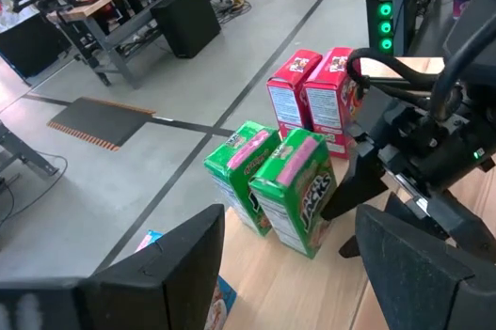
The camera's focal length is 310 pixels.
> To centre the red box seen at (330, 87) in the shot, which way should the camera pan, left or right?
right
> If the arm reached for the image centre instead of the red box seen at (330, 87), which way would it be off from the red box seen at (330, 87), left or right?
left
